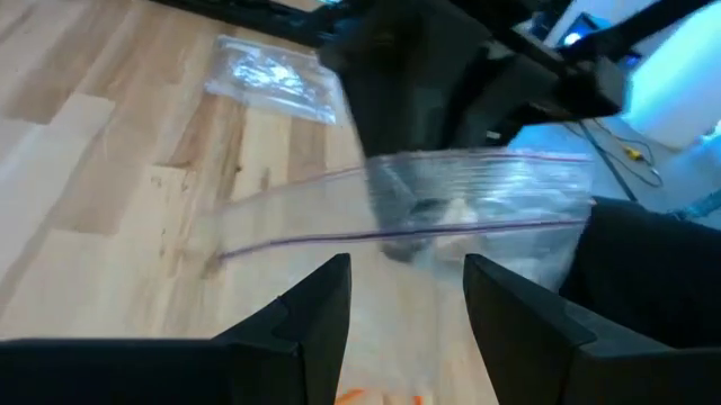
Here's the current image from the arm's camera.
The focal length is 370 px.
Report the depth value at the bag at pixel x=414, y=209.
Answer:
124 mm.
sideways + vertical offset from gripper axis to the bag at pixel x=414, y=209
Answer:
Right by 7 mm, up by 12 mm.
